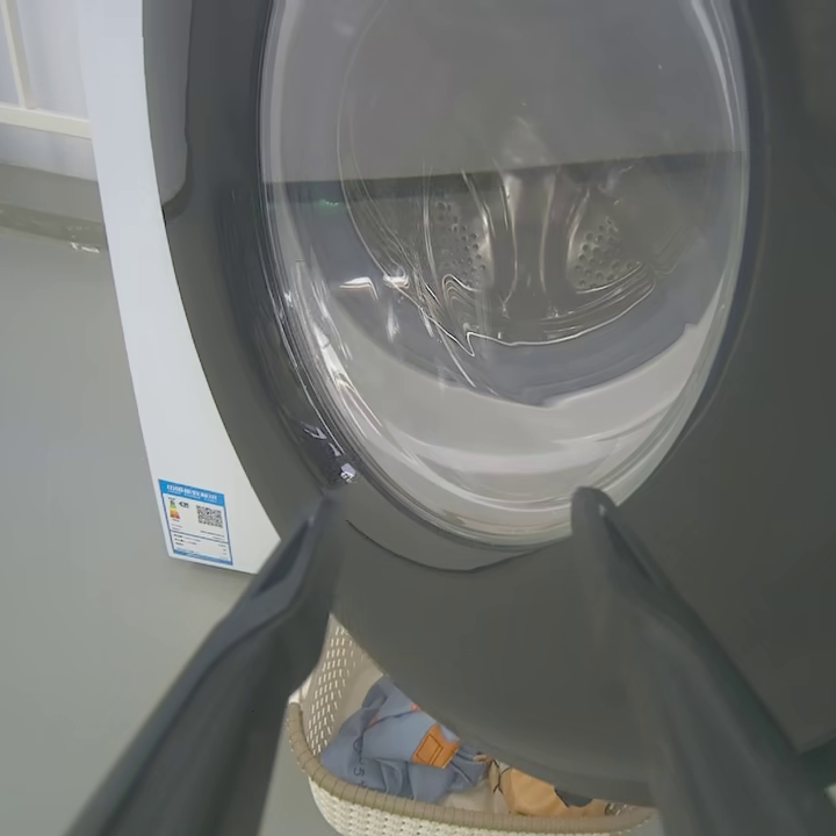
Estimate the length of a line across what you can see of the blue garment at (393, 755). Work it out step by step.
Real size: about 9.7 cm
Endpoints: (350, 718), (443, 797)
Apparent size = sqrt((443 - 350)^2 + (797 - 718)^2) = 122 px
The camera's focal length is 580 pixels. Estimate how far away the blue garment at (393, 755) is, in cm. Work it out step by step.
Distance from the camera = focal length * real size / apparent size = 580 * 9.7 / 122 = 46.1 cm
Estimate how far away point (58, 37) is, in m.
1.079
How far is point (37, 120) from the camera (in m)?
1.167
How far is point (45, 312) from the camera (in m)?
1.005
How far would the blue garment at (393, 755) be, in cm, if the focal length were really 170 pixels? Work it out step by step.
Distance from the camera = focal length * real size / apparent size = 170 * 9.7 / 122 = 13.5 cm
